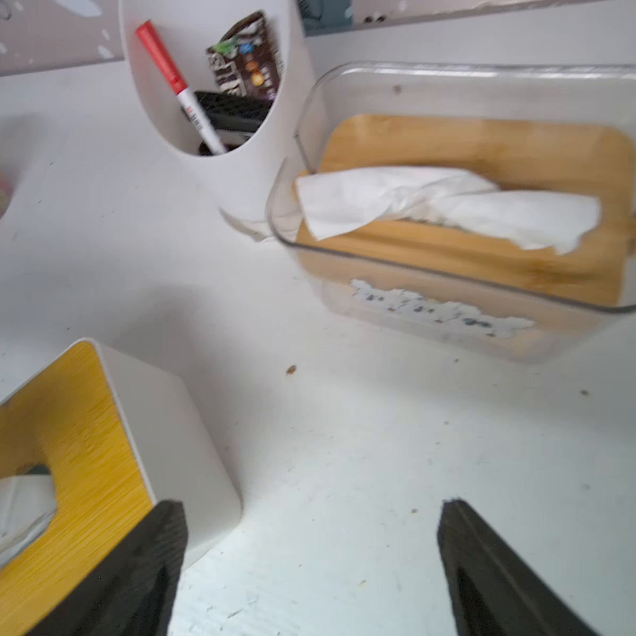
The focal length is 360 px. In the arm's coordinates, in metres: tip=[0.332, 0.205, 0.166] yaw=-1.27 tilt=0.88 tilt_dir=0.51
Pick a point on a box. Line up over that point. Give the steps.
Box: pixel (85, 396)
Spot straight below the gripper: (366, 490)
Gap right in the image ≈ -0.147 m
Gap up in the image ≈ 0.046 m
Image right, in the arm's axes = (cos(yaw), sin(yaw)) = (cos(-1.27), sin(-1.27)) = (0.296, -0.955)
Image up, in the arm's axes = (-sin(yaw), cos(yaw)) = (0.955, 0.296)
Move = gap right × image right + gap up × image up = -0.147 × (0.296, -0.955) + 0.046 × (0.955, 0.296) = (0.000, 0.154) m
Goal = tip + move = (0.332, 0.205) + (0.000, 0.154) = (0.332, 0.359) m
Length of the move = √(0.000² + 0.154²) = 0.154 m
Lined up to begin with (within 0.02 m)? 0.154 ≥ 0.02, so no
